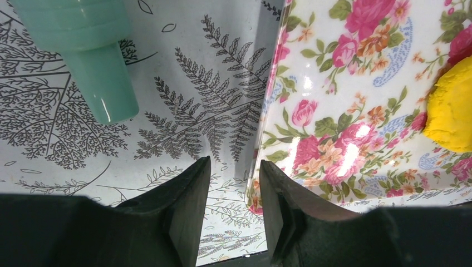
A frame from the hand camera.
To crop this photo so the yellow dough stays in but the teal bottle at (77, 28) is cut off, which side should I trim from, right or left?
Left.
To slide the teal bottle at (77, 28) toward the yellow dough, which way do I push it, left or right, from the camera's view?
Right.
If they were matching objects, which would take up more pixels in this wrist-camera shot, the yellow dough or the teal bottle at (77, 28)?
The teal bottle.
